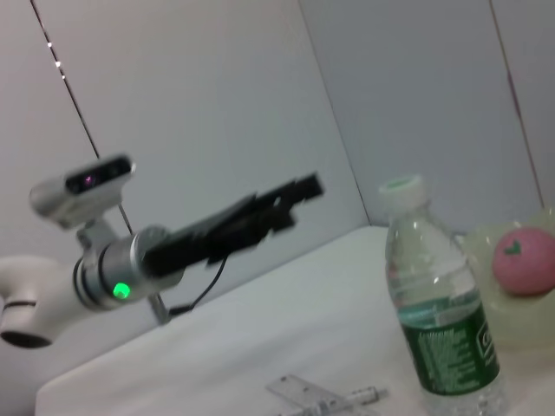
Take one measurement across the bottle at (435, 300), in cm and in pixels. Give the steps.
Physical size ≈ 5.8 cm
Opposite edges: (395, 311), (479, 290)
Size in the image = √((479 − 395)² + (311 − 290)²) = 87 px
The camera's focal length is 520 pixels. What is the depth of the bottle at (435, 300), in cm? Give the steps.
Depth = focal length × physical size ÷ size in the image = 520 × 5.8 ÷ 87 = 34.7 cm
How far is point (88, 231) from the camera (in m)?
0.514
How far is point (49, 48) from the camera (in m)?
0.758
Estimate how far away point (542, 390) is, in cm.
38.6
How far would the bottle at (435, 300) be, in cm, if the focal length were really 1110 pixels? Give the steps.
Depth = focal length × physical size ÷ size in the image = 1110 × 5.8 ÷ 87 = 74.0 cm
